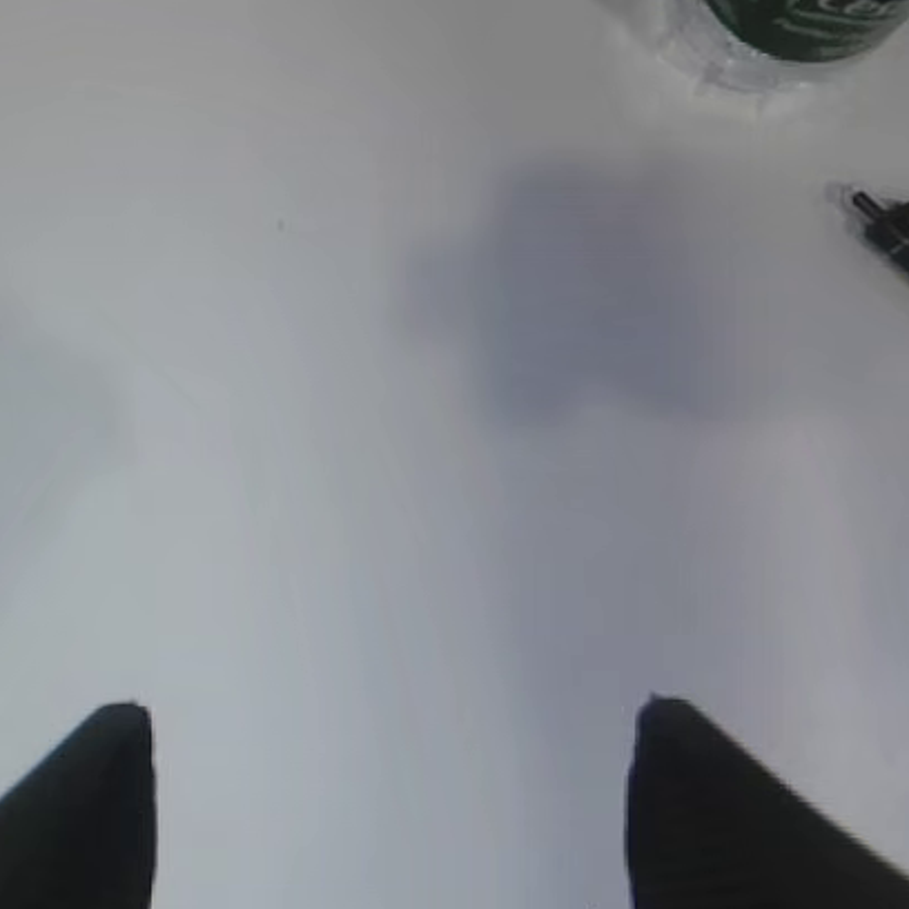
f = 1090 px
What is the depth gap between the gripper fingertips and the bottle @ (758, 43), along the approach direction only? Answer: 19cm
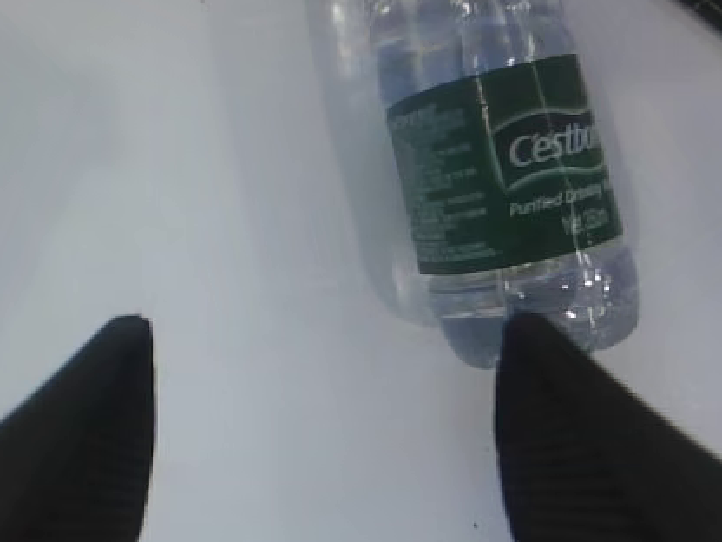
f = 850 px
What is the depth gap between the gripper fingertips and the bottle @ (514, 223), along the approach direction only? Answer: 11cm
